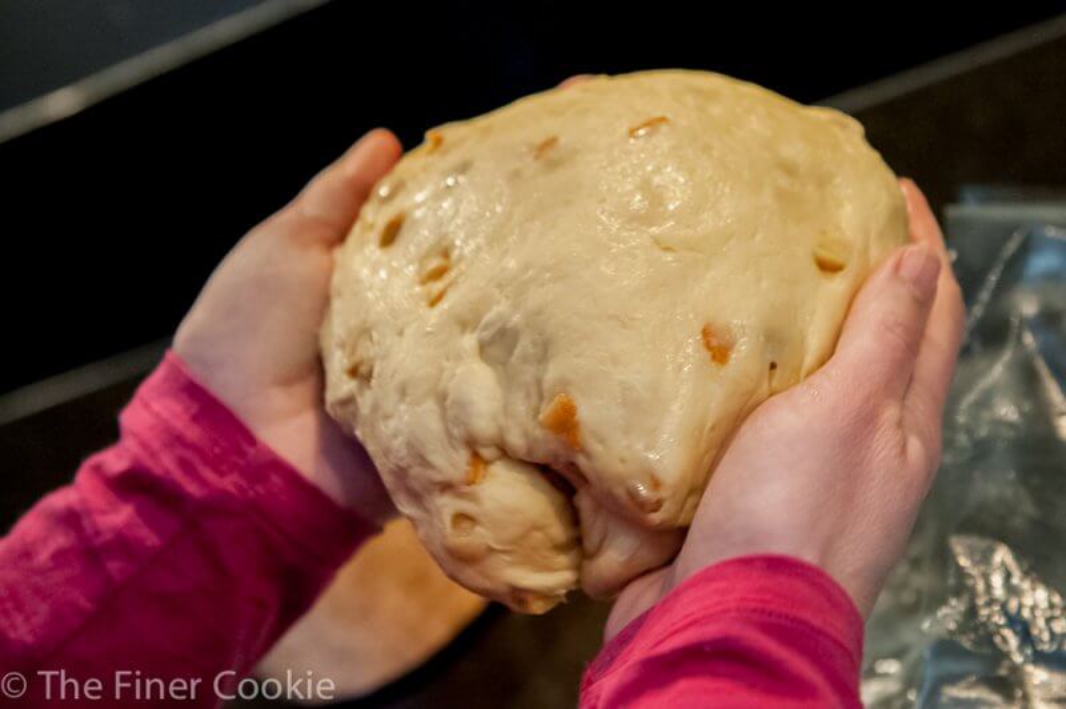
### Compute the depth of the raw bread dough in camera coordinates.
About 53.8 centimeters

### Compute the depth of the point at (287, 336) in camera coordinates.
About 69.2 centimeters

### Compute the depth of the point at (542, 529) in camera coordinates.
About 55.9 centimeters

